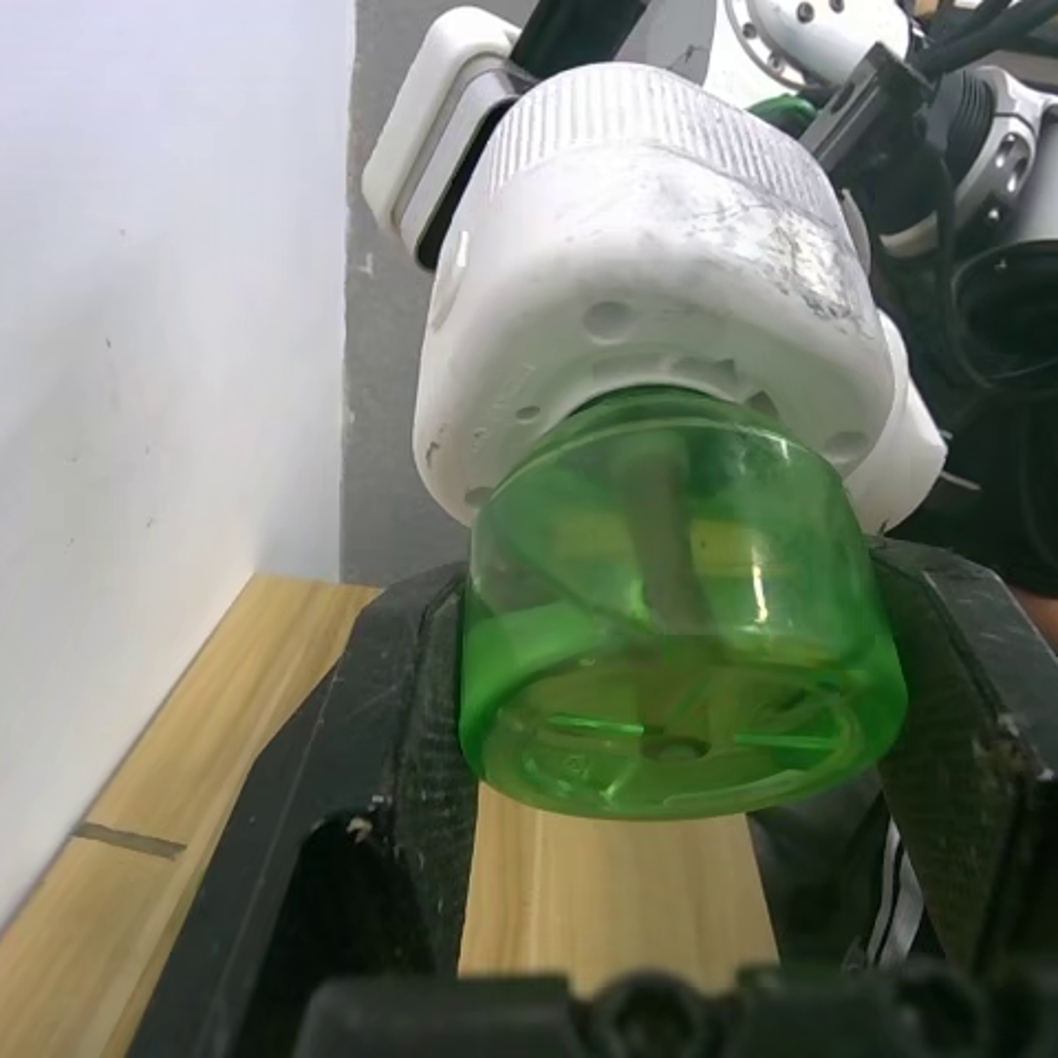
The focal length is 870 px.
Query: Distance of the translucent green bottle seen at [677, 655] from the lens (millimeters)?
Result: 71 mm
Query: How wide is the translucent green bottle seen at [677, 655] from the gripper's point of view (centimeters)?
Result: 3.8 cm
